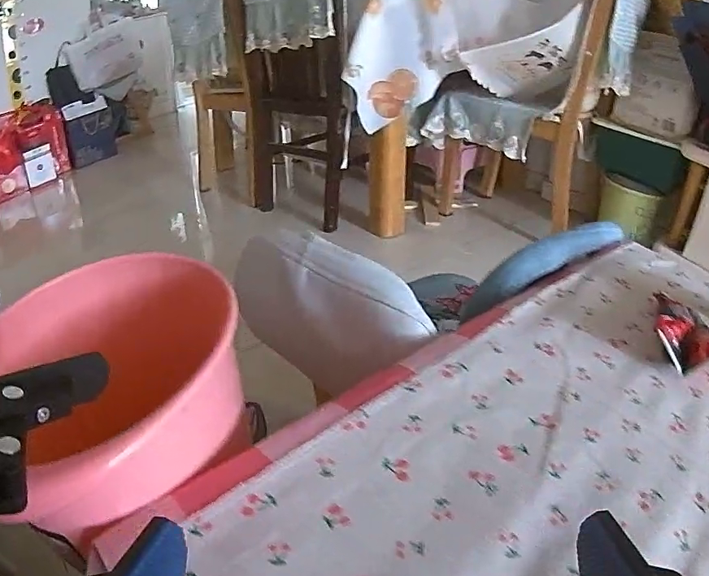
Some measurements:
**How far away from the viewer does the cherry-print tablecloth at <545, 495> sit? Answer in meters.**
0.236

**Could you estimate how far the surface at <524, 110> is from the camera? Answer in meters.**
1.316

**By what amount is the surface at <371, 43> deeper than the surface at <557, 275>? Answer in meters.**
0.766

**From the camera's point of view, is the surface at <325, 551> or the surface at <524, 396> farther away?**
surface at <524, 396>

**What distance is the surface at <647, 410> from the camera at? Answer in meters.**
0.288

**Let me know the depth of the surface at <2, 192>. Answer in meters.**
2.310

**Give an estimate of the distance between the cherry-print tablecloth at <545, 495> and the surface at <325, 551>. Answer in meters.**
0.120

